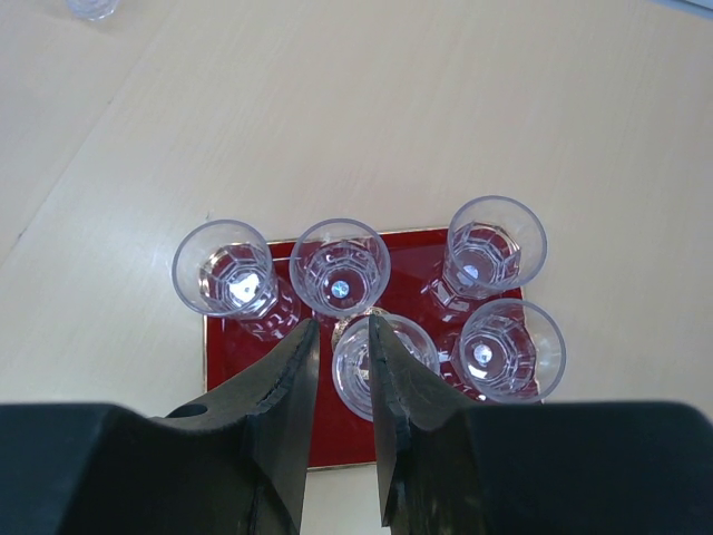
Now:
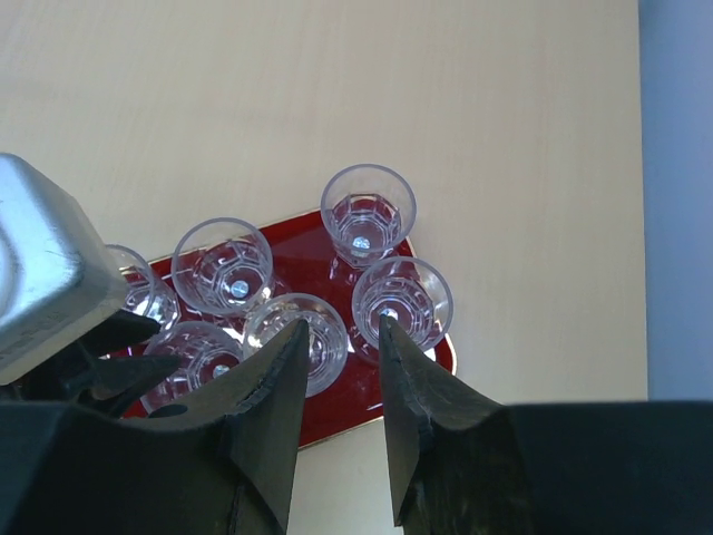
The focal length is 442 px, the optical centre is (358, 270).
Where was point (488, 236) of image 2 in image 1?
[603, 296]
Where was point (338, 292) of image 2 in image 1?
[435, 315]
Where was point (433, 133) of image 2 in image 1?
[567, 176]
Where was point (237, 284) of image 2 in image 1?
[339, 284]
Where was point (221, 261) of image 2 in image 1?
[328, 257]
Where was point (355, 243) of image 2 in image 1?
[464, 271]
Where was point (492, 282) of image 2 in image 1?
[597, 345]
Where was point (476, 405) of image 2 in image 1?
on the gripper
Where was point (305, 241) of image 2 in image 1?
[413, 256]
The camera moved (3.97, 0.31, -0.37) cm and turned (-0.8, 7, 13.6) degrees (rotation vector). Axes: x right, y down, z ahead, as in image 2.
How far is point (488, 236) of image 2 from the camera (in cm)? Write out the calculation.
In image 1: (603, 296)
Lens distortion: small
With the camera's turn undone = (603, 296) rotated by (0.8, -7, -13.6) degrees = (536, 240)
Shift in x = 536 - 488 = 48 px
Pixels from centre = 536 - 358 = 178 px
Depth = (focal length · move right - pixels from centre · move ahead) / shift = (442 · 3.97 - 178 · (-0.37)) / 48 = (1754.74 - (-65.86)) / 48 = 1820.6 / 48 = 37.9 cm
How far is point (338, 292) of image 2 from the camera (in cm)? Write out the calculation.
In image 1: (435, 315)
Lens distortion: small
With the camera's turn undone = (435, 315) rotated by (0.8, -7, -13.6) degrees = (388, 295)
Shift in x = 388 - 338 = 50 px
Pixels from centre = 388 - 358 = 30 px
Depth = (focal length · move right - pixels from centre · move ahead) / shift = (442 · 3.97 - 30 · (-0.37)) / 50 = (1754.74 - (-11.1)) / 50 = 1765.84 / 50 = 35.3 cm
